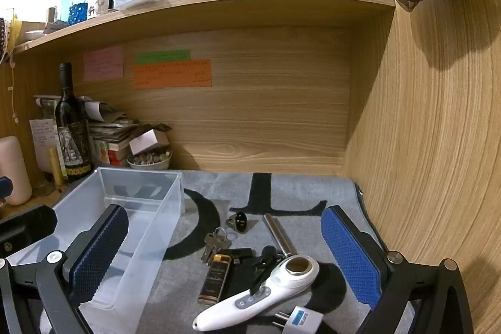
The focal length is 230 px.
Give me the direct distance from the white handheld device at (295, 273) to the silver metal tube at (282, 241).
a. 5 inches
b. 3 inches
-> b
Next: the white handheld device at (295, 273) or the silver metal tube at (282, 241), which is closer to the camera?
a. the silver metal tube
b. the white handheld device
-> b
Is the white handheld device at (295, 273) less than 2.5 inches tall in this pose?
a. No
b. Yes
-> b
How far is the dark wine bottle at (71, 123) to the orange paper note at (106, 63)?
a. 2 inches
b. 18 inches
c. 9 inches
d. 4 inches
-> c
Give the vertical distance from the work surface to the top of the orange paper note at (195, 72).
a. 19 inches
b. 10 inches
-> b
